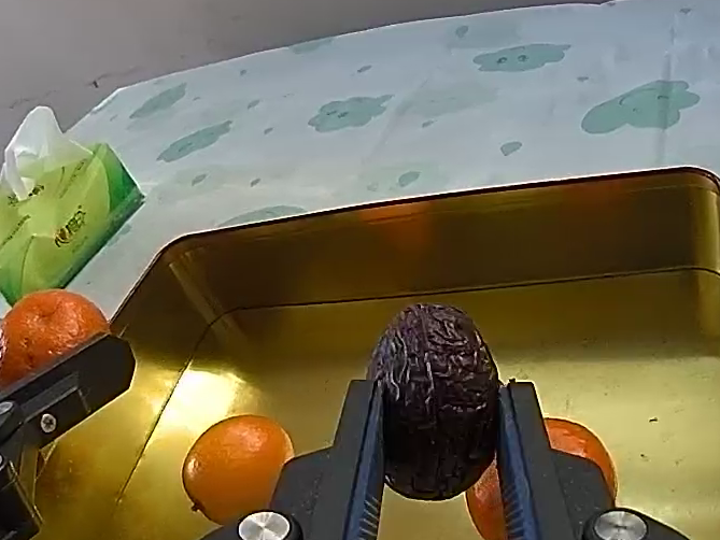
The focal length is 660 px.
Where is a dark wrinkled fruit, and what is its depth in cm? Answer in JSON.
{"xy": [436, 373], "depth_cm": 11.3}
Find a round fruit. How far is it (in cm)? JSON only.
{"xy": [47, 325], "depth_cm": 17.1}
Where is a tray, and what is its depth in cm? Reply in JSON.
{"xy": [604, 290], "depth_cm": 25.1}
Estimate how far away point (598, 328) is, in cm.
23.9
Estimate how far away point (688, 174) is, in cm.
21.4
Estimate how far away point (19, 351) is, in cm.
16.6
